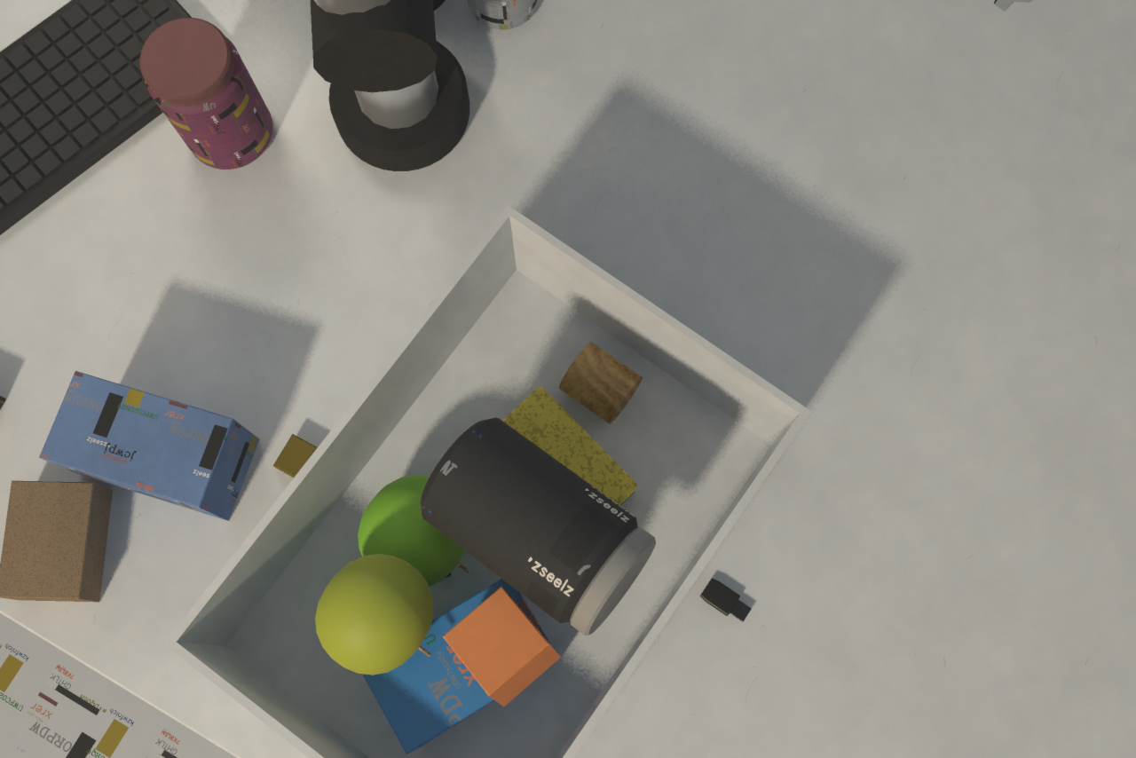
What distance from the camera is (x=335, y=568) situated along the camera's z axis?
90.7 centimetres

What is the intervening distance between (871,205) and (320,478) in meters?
0.498

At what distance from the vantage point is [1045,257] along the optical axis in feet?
3.187

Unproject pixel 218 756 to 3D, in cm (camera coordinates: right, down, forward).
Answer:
(-49.5, 53.5, 168.2)

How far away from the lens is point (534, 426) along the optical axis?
90.8cm

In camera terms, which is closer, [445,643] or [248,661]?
[445,643]

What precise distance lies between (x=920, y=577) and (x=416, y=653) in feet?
1.267

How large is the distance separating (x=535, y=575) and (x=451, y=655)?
0.364 feet

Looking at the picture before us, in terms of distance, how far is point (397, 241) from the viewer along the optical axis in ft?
3.198

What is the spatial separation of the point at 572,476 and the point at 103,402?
35.2 centimetres

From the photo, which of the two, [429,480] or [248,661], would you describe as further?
[248,661]

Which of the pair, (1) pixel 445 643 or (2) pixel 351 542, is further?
(2) pixel 351 542

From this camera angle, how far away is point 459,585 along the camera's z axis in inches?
35.60

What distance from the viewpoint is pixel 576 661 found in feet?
2.922

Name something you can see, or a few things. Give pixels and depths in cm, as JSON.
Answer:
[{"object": "block", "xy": [501, 647], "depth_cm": 77.1}]

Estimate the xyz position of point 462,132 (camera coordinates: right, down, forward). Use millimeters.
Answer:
(-88, -205, 989)

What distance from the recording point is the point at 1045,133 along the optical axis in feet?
3.274

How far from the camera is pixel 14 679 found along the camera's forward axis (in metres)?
1.708
